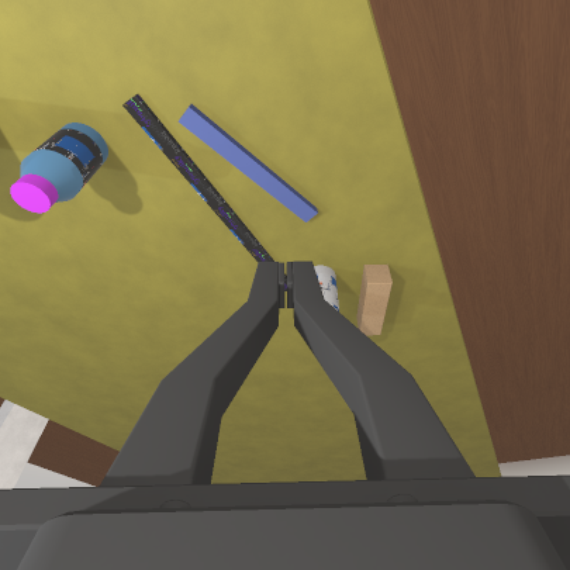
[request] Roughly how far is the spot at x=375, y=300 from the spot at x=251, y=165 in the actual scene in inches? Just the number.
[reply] 9.4
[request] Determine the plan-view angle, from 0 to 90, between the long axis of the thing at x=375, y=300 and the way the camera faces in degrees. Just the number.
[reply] 4
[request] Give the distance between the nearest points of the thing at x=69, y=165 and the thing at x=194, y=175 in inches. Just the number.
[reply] 1.8
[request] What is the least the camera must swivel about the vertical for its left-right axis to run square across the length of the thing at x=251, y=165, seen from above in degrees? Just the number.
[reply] 49
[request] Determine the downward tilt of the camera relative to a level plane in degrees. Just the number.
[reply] 43
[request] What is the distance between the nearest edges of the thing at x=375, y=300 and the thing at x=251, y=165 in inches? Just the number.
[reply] 4.3
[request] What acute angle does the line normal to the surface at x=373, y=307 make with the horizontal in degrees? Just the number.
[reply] 90
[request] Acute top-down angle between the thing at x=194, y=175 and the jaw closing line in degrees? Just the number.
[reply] 61
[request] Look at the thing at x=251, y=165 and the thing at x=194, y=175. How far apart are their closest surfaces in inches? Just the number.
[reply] 0.8
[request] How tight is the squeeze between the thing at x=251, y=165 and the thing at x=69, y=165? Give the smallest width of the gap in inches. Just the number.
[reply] 3.4
